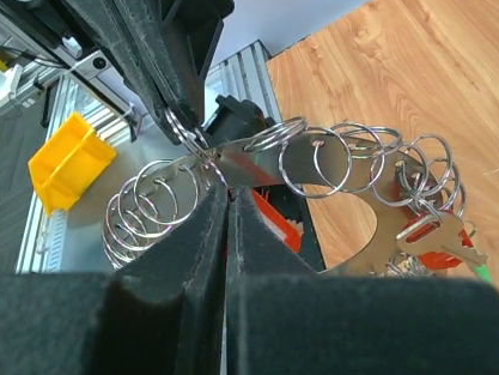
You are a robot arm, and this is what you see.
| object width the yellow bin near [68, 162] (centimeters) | 15.9 |
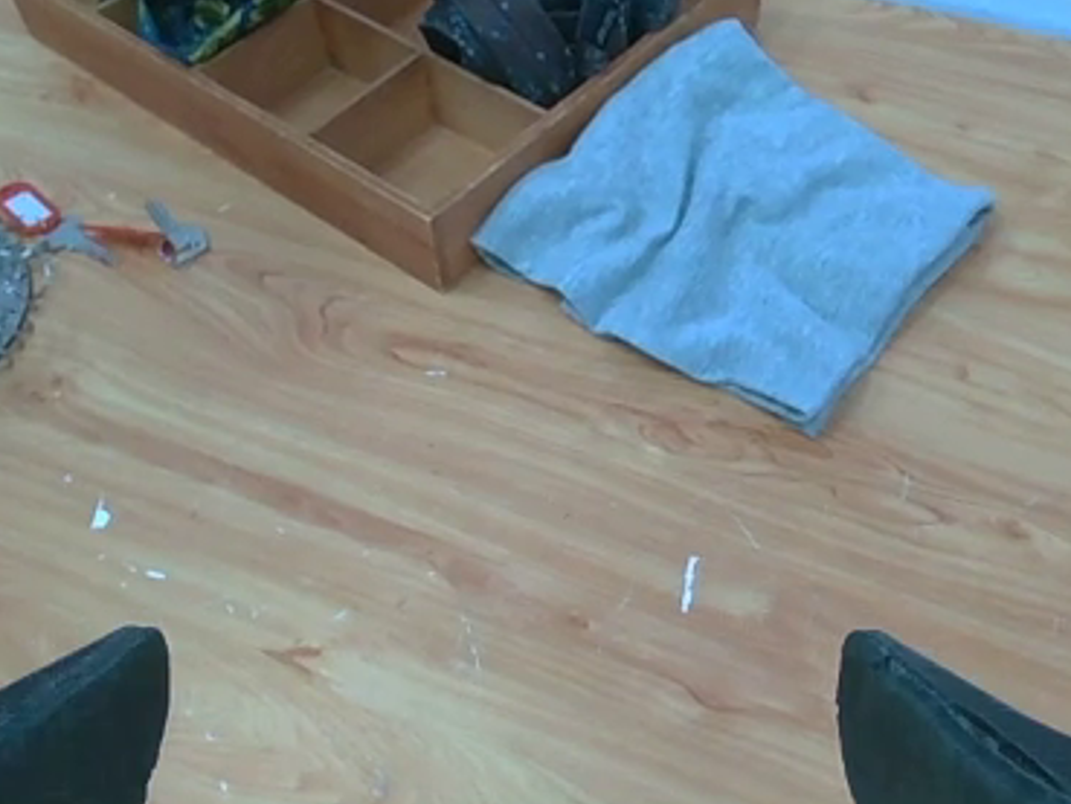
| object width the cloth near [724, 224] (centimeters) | 17.7 |
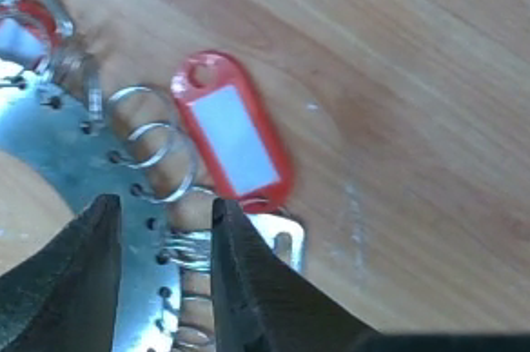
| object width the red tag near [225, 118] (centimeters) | 2.1 |
